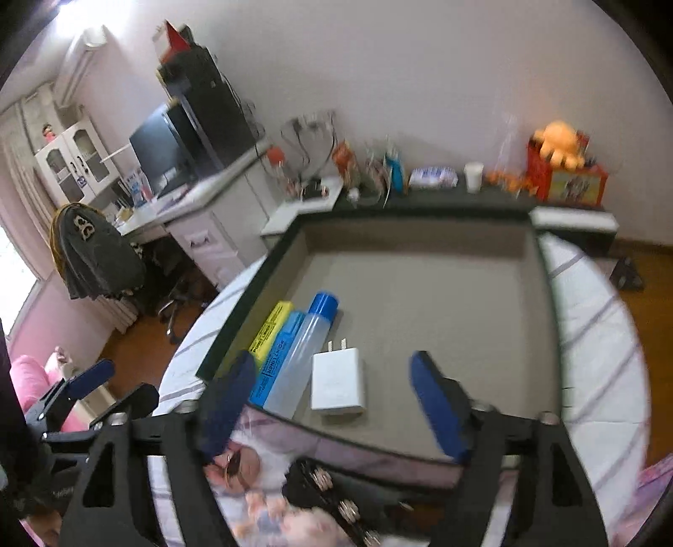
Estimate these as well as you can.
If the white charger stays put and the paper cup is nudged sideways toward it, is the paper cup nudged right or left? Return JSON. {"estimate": "left"}
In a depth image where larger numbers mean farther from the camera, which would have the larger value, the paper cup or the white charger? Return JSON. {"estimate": "the paper cup"}
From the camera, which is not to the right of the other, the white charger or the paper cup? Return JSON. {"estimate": "the white charger"}
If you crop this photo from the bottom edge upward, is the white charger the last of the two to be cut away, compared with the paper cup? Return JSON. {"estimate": "no"}
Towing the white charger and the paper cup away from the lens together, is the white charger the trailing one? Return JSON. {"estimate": "yes"}
